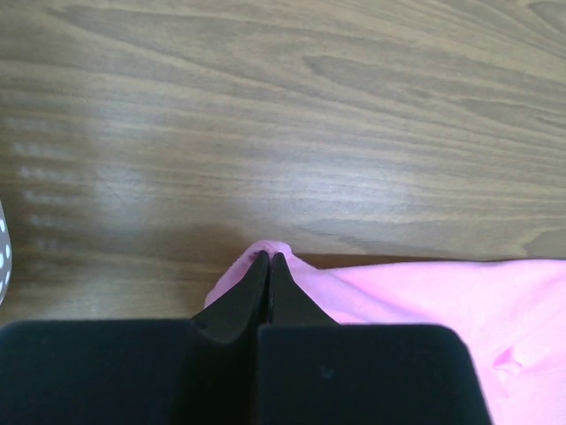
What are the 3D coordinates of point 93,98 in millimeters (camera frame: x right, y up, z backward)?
(-92, 57, -163)

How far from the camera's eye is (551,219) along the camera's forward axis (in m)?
0.274

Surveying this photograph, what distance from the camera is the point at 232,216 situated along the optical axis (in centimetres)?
19.2

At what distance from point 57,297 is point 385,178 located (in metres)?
0.194

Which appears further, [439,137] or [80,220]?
[439,137]

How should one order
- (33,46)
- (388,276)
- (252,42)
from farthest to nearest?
1. (388,276)
2. (252,42)
3. (33,46)

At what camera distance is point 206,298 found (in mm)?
191

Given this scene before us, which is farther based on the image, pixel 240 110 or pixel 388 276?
pixel 388 276

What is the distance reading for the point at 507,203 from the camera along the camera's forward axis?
0.256m

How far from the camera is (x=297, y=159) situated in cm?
20.0

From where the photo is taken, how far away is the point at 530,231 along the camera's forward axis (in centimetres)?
26.8

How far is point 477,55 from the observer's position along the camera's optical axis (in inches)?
9.09

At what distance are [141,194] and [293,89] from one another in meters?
0.099

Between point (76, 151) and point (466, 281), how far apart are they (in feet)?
0.826

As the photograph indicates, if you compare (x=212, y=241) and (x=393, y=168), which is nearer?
(x=212, y=241)

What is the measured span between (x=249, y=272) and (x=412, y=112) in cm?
16.3

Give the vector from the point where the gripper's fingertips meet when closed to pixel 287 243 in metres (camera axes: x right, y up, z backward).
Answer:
(0.007, 0.001, -0.055)

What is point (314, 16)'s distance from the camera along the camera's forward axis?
19.2cm

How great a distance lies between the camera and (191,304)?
0.190m

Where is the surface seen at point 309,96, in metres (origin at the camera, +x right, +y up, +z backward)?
(0.014, 0.069, -0.197)

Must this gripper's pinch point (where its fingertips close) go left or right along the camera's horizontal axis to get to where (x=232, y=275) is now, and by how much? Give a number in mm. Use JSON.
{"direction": "left", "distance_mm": 23}

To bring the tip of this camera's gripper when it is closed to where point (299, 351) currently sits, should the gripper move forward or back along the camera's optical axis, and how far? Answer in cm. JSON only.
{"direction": "back", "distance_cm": 11.7}

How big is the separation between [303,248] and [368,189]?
55 millimetres

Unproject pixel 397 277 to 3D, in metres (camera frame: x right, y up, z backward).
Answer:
(0.071, -0.038, -0.220)

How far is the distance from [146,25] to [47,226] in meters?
0.108

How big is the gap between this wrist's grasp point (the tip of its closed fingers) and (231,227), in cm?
5.0

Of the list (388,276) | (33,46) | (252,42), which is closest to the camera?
(33,46)
